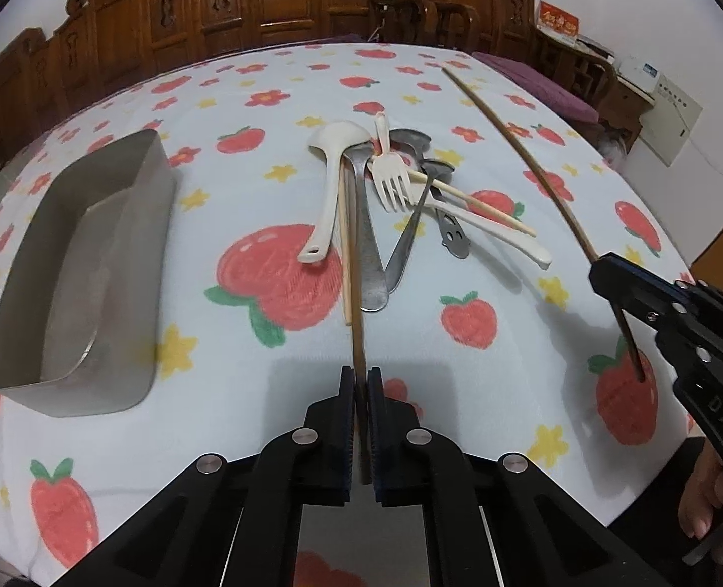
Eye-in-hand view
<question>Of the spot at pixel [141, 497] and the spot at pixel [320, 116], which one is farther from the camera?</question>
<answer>The spot at pixel [320, 116].</answer>
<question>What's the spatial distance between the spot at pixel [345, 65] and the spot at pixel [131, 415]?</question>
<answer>51.9 centimeters.</answer>
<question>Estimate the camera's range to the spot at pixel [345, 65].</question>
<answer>39.5 centimeters.</answer>
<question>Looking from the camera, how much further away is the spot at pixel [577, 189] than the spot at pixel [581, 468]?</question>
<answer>13.7 centimeters.</answer>
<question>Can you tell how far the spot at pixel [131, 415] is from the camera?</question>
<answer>12.4 centimeters.</answer>
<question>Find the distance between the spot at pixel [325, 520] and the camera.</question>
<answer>11.0 centimeters.</answer>
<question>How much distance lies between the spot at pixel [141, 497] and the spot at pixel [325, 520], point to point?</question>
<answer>9.7 centimeters.</answer>
